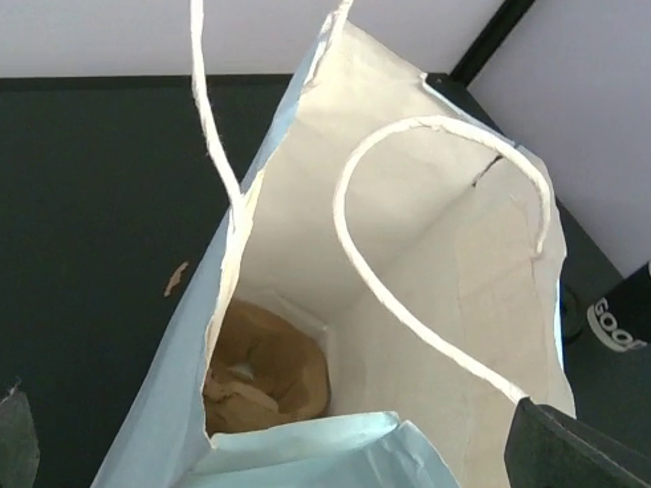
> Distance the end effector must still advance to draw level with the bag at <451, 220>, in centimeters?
18.9 cm along the approach axis.
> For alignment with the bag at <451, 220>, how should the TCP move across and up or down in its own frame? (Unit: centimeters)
Go 9.5 cm right and 3.6 cm down.
